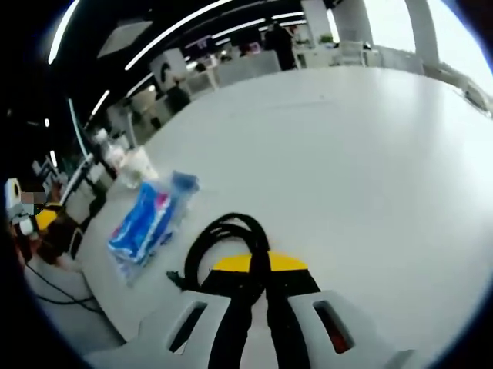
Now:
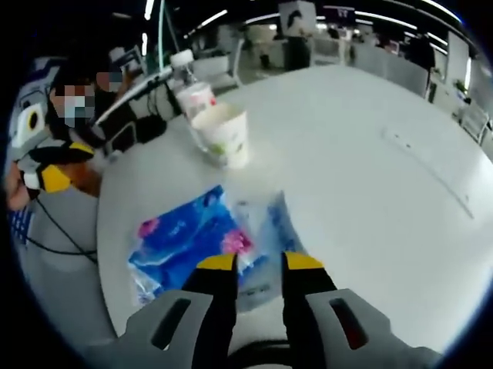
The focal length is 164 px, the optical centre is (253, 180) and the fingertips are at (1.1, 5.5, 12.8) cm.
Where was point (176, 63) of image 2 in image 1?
[100, 139]
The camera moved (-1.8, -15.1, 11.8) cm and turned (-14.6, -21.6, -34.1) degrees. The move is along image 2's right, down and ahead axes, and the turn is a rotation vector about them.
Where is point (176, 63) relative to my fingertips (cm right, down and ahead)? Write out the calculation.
Match in image 1: (100, 139)
Lens distortion: too large to triangulate
Depth ≈ 16.0 cm
Right of the camera ≈ -10.3 cm
Down from the camera ≈ -15.8 cm
From the fingertips = (right, down, depth) − fingertips = (-10.3, -15.8, 16.0) − (1.1, 5.5, 12.8) = (-11.4, -21.3, 3.2) cm
Between the fingers? no
